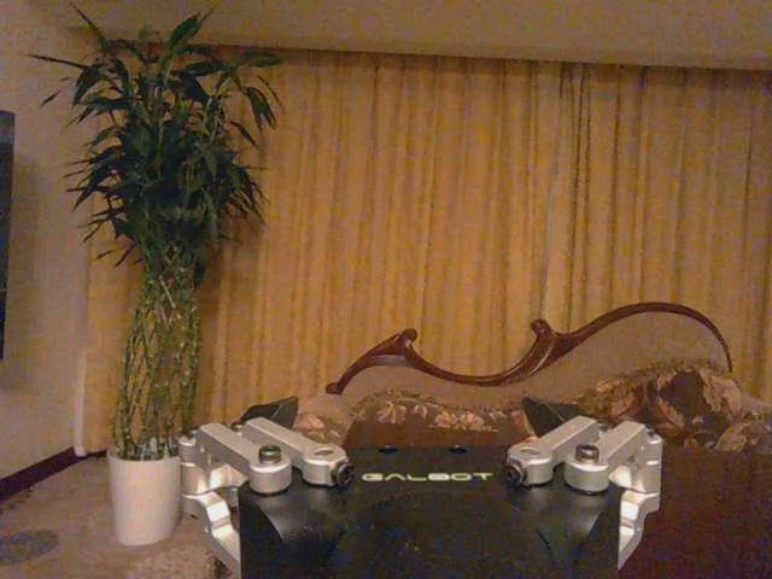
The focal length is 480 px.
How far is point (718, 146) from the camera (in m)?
2.529
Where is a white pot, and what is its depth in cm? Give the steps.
Pixel: (144, 495)
Endpoints: (143, 460), (147, 544)
Span in pixels = sqrt((147 - 143)^2 + (544 - 460)^2) = 84 px
Physical span: about 34.6 cm
Distance from the camera = focal length * physical span / span in pixels = 480 * 34.6 / 84 = 197.7 cm
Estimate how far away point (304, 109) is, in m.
2.596
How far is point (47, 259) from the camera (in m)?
2.331
